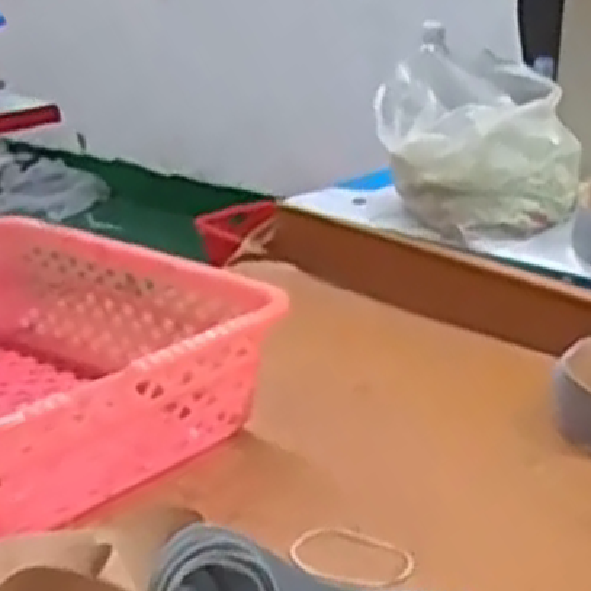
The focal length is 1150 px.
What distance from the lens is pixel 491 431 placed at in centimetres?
99.1

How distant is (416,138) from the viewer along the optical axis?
1212mm

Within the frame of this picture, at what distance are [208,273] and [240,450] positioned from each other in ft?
0.520

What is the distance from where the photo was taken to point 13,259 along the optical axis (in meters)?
1.154

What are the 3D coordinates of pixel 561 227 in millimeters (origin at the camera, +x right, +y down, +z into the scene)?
(285, -73, 1211)

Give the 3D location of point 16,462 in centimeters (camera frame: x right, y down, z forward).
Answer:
(-17.5, 10.6, 77.3)

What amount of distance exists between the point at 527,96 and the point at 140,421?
0.618 meters

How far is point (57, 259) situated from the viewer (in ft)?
3.722

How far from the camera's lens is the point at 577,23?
4.240ft

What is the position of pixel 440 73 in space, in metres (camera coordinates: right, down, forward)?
(0.164, -0.251, 1.280)

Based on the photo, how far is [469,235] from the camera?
1.204m

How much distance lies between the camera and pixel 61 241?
1131 millimetres

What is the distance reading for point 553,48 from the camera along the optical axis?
1340 mm

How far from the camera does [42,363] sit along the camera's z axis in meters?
1.124
